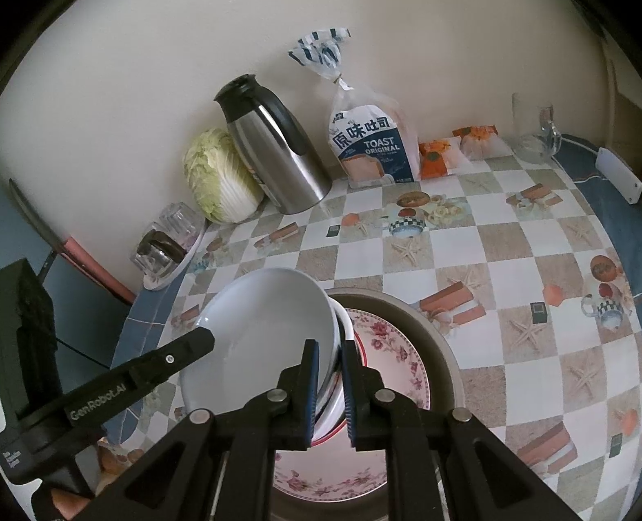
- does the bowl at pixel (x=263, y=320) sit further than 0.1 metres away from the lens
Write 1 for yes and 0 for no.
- 1
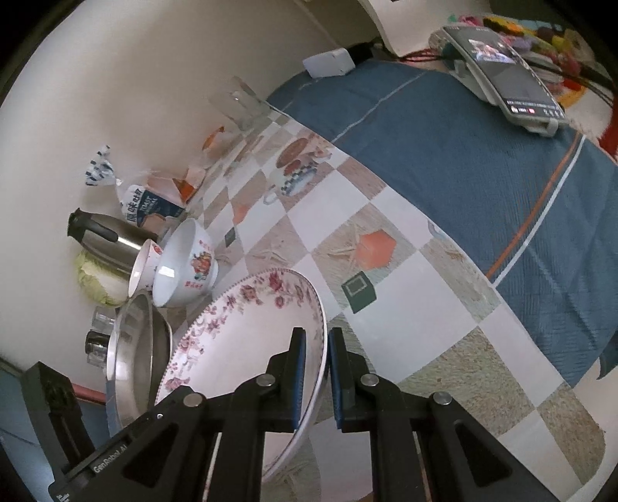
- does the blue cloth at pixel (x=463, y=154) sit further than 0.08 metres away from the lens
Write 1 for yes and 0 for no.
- 1
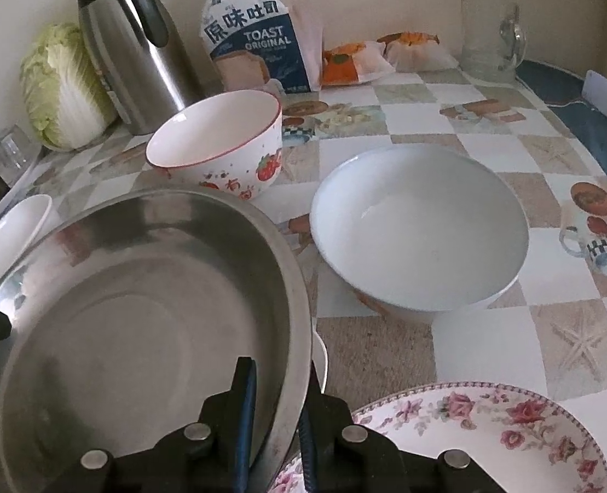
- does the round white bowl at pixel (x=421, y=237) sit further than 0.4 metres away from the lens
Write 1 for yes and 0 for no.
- 0
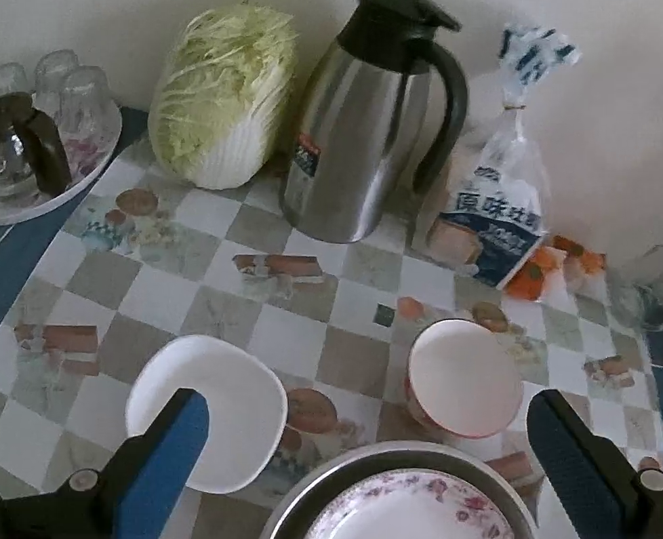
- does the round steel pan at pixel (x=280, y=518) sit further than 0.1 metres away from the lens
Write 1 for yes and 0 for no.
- 1
